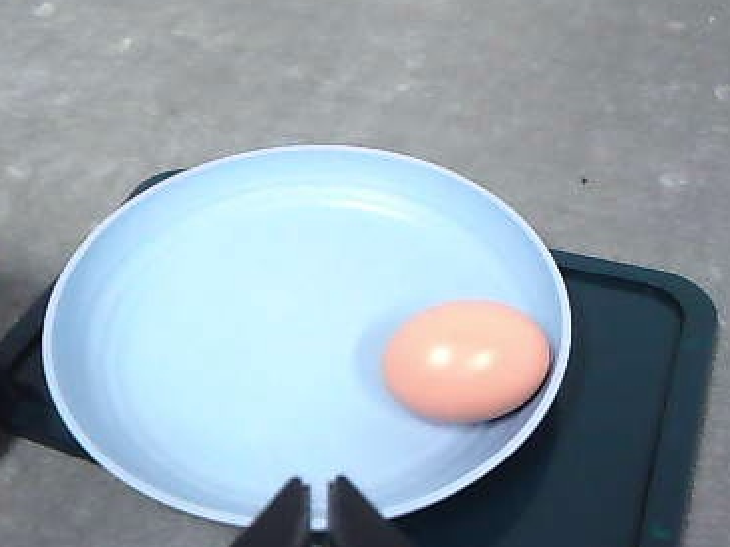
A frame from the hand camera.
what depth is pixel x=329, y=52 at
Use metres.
~0.535 m
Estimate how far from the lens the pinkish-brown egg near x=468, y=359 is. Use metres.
~0.304 m
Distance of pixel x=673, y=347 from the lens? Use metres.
~0.357 m
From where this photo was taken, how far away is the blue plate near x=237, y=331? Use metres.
~0.362 m
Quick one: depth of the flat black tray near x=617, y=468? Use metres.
~0.318 m
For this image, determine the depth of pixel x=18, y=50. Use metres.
~0.548 m
